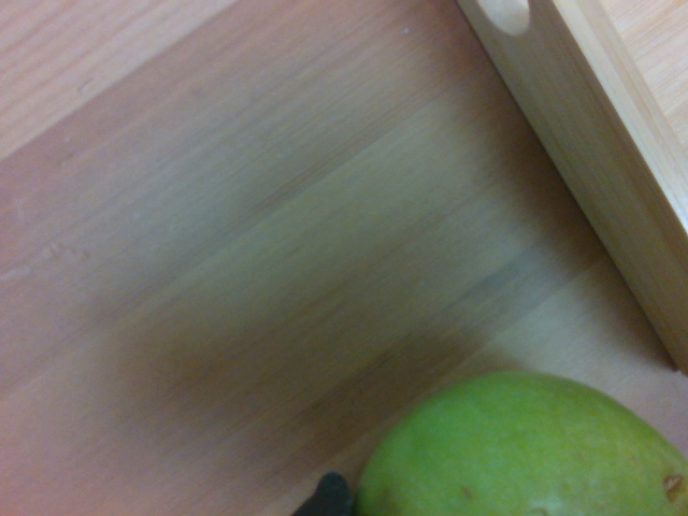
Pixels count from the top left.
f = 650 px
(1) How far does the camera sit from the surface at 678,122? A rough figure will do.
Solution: ~0.16 metres.
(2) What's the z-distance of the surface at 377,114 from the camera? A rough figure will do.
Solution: ~0.16 metres.
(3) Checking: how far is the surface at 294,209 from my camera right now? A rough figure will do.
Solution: ~0.16 metres.
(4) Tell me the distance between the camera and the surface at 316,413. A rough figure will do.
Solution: ~0.16 metres.
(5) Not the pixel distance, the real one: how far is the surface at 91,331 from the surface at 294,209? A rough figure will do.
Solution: ~0.05 metres.
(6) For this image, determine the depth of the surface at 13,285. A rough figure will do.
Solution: ~0.15 metres.
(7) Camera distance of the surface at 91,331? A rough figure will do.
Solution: ~0.15 metres.
